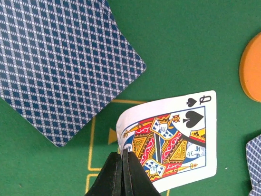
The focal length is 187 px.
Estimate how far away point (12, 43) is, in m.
0.081
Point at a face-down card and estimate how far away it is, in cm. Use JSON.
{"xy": [50, 55], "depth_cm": 8.6}
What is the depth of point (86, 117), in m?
0.095
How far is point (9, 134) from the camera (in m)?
0.093
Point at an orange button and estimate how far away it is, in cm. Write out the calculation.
Position in the image: (258, 71)
Edges: (255, 35), (255, 100)
Size in the image = 100 - 35 = 65 px
Real size ≈ 4.2 cm
Distance = focal length * real size / size in the image = 187 * 4.2 / 65 = 12.1 cm
